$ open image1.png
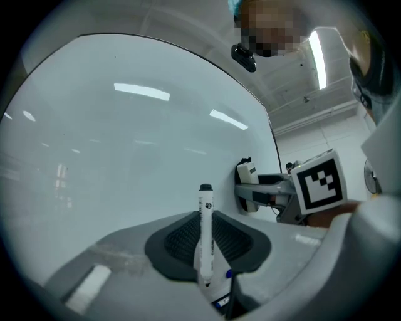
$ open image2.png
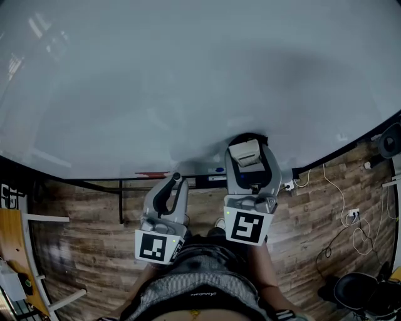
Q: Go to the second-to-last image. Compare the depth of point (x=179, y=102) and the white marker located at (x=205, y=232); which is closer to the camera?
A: The white marker located at (x=205, y=232).
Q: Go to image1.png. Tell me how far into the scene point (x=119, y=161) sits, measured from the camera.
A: About 10.7 centimeters.
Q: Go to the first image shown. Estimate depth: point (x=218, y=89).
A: About 27.7 centimeters.
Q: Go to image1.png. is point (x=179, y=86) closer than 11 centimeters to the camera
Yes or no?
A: No.
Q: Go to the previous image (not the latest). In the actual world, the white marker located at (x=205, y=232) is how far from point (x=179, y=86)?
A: About 27.9 centimeters.
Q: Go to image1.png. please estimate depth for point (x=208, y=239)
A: About 7.3 centimeters.
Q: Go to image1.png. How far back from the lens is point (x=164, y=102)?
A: About 16.1 centimeters.
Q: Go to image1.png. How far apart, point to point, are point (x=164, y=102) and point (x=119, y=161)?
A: About 13.2 centimeters.
